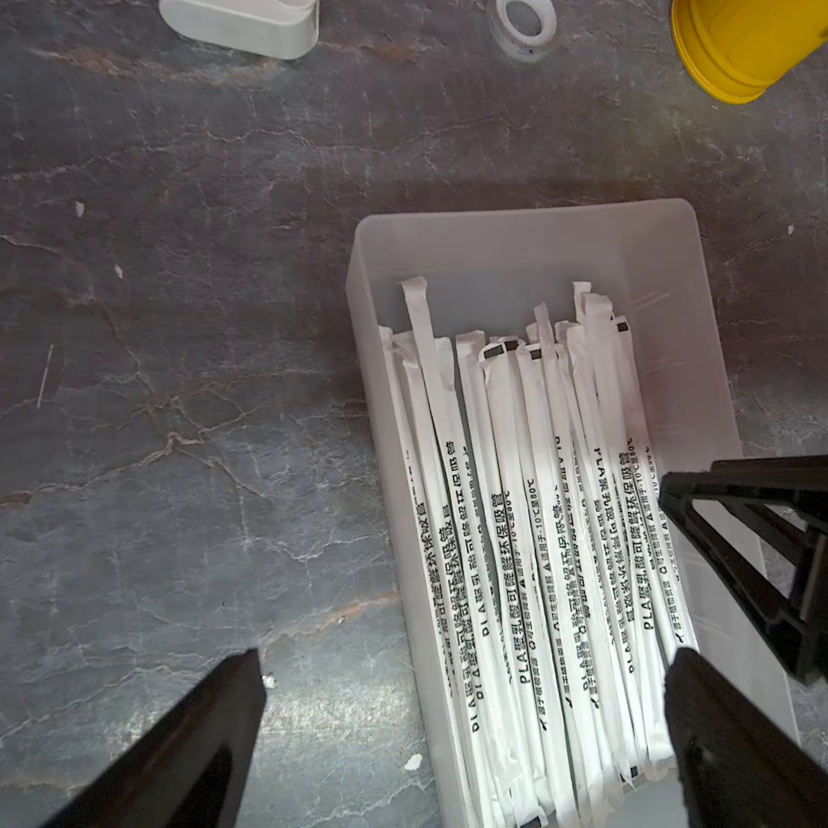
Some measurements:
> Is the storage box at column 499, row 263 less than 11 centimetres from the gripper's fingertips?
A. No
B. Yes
A. No
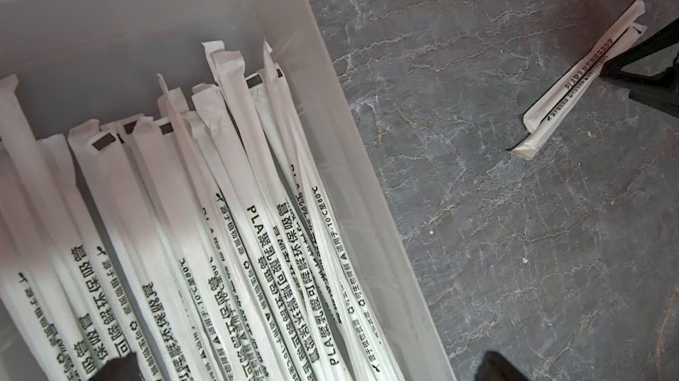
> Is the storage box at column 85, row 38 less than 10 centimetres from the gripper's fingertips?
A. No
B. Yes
A. No
